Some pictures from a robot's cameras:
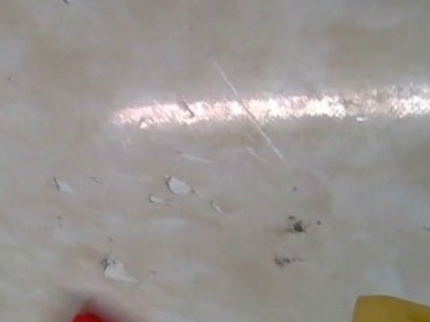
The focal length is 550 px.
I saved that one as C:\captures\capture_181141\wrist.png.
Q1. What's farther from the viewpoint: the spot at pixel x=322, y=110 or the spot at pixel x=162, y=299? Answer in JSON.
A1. {"estimate": "spot at pixel x=162, y=299"}

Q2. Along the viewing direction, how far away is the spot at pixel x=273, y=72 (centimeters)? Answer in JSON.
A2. {"estimate_cm": 15.4}

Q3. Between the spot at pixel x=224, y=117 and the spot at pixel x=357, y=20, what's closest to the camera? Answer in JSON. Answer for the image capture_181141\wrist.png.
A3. {"estimate": "spot at pixel x=357, y=20"}

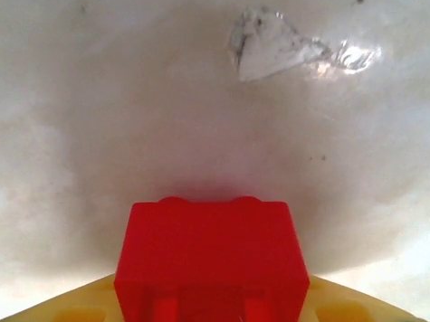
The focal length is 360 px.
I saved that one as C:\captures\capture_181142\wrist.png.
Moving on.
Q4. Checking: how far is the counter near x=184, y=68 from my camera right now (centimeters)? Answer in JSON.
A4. {"estimate_cm": 6.6}

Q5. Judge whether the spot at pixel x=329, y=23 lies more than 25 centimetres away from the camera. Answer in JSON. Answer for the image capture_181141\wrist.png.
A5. {"estimate": false}

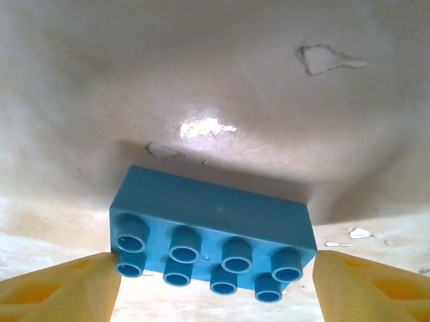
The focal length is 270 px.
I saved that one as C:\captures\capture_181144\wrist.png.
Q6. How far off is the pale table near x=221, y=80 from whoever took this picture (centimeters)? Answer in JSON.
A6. {"estimate_cm": 6.8}

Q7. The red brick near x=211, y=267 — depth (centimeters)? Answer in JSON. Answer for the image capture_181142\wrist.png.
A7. {"estimate_cm": 6.1}

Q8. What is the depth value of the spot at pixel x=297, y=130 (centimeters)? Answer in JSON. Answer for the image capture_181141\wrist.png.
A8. {"estimate_cm": 16.2}

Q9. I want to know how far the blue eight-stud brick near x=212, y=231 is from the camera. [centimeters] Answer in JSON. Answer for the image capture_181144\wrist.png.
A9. {"estimate_cm": 7.8}

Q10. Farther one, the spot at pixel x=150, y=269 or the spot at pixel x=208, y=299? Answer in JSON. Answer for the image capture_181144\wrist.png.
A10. {"estimate": "spot at pixel x=208, y=299"}

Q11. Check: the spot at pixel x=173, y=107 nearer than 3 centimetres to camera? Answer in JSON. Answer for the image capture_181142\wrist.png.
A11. {"estimate": false}

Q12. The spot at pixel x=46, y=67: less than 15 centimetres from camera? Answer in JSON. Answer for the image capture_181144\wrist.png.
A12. {"estimate": true}

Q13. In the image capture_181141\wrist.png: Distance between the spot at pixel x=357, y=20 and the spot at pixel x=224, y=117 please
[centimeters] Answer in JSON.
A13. {"estimate_cm": 4.9}

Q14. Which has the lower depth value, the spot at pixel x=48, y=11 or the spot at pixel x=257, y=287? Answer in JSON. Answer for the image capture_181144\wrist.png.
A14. {"estimate": "spot at pixel x=48, y=11"}

